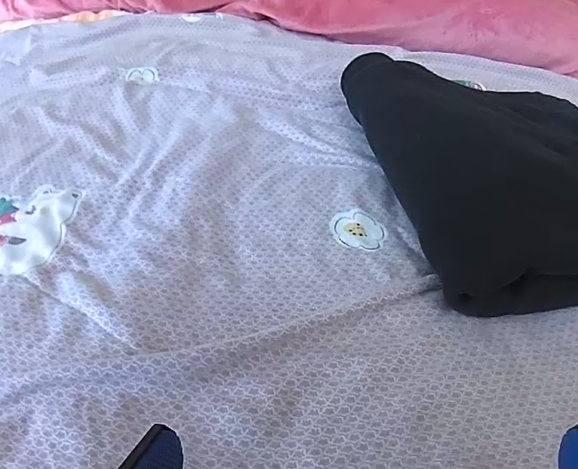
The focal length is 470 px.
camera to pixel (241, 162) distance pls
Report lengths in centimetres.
32.4cm.
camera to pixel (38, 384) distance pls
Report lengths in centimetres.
17.0cm.
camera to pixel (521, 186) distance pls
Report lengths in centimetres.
21.6cm.
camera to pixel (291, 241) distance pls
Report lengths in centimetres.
26.4cm.
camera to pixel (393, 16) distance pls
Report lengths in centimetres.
50.6cm.
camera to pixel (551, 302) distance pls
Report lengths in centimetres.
21.4cm.
